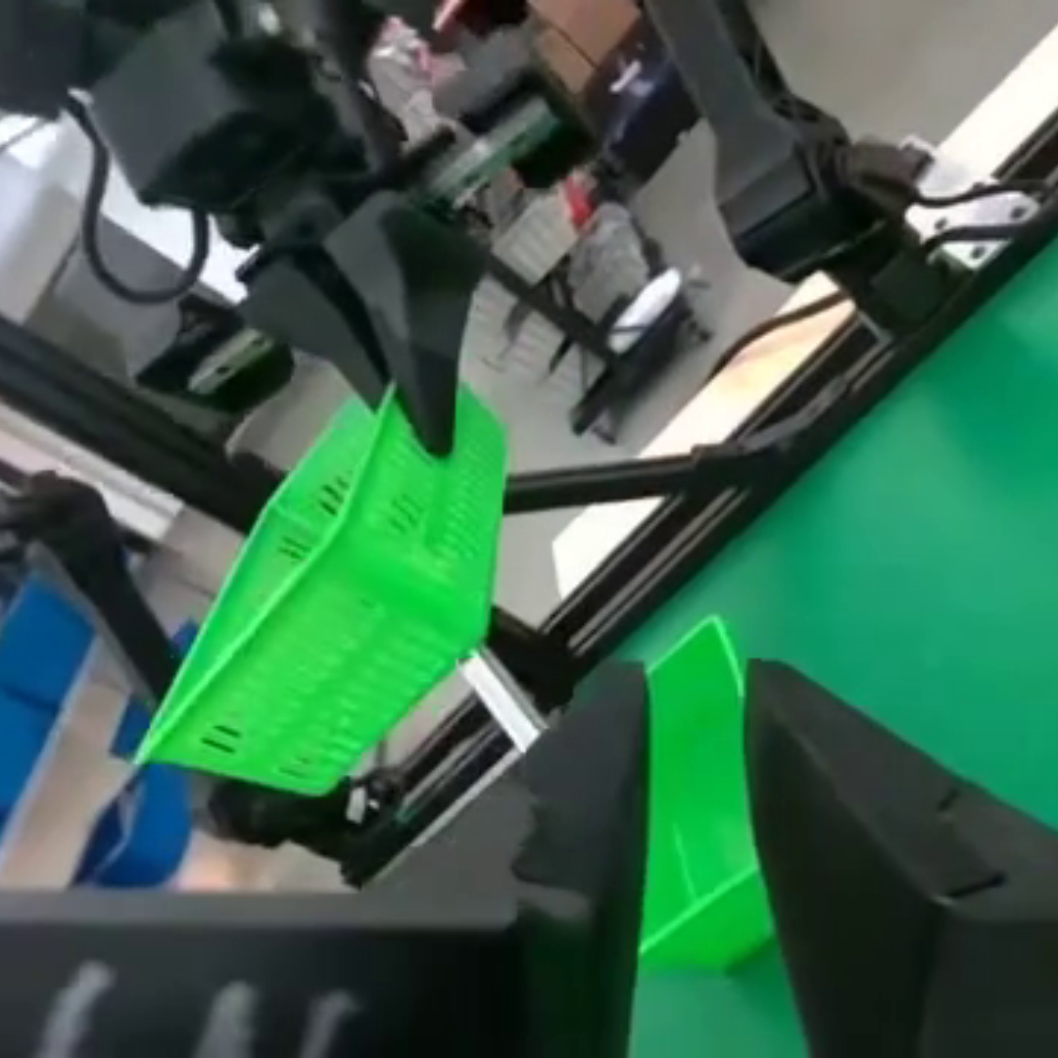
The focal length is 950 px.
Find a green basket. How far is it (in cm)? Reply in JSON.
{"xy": [703, 759], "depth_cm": 52.8}
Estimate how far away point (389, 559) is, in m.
0.24
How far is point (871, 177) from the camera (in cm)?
53.5
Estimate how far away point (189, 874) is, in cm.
266.3
